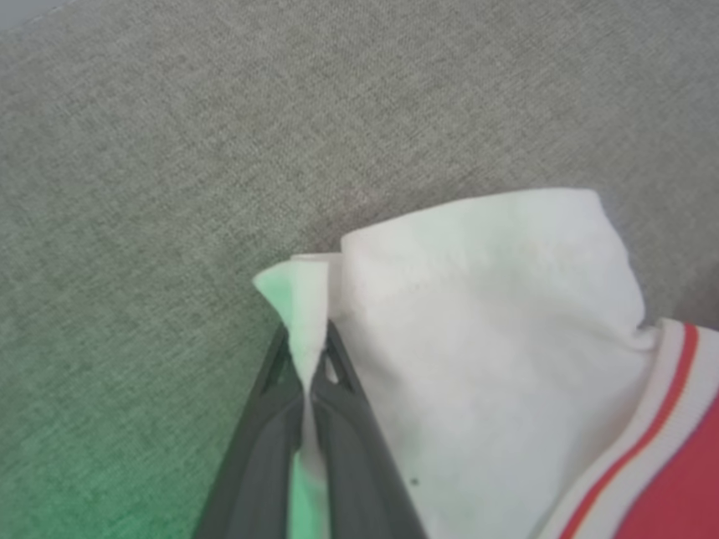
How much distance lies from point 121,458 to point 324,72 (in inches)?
3.86

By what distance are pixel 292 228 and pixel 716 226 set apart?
13.3 cm

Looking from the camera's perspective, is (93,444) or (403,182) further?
(403,182)

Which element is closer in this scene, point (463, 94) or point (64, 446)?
point (64, 446)

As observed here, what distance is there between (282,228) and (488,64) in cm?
7.4

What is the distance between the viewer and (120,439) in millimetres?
76

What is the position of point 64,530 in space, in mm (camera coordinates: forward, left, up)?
(71, 59, -53)

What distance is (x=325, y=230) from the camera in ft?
0.308

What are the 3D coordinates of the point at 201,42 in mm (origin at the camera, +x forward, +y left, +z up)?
(93, 37, 53)

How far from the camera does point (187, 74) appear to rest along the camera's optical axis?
0.297 feet

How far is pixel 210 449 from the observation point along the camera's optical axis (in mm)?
81

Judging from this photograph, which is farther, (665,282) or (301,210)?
(665,282)

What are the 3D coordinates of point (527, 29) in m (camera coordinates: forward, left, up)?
(0.123, -0.048, 0.069)

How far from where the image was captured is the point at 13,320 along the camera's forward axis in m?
0.073

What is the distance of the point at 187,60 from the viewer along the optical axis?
0.091 metres

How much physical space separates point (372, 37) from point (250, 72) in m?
0.033

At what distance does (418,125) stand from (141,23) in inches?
2.74

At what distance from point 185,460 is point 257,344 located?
28 mm

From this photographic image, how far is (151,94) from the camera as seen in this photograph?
8.7 cm

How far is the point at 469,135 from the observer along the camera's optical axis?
0.360 ft

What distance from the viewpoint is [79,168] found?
0.264 feet
